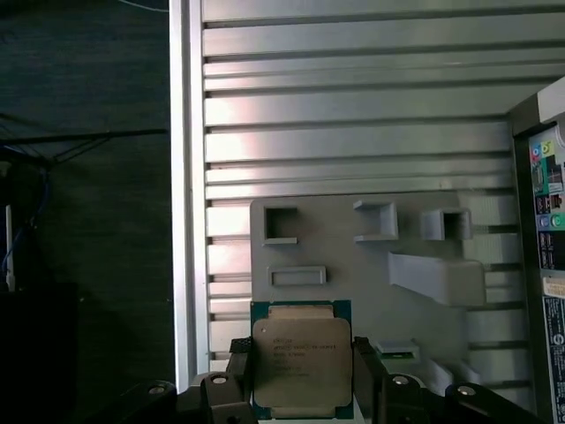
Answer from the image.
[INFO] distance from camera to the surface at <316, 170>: 14.7in
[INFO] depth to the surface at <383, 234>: 12.8in
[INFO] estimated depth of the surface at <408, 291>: 14.0in
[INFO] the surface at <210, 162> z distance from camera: 14.9in
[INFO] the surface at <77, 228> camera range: 48.0in
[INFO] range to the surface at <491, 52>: 14.9in
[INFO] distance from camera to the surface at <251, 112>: 14.9in
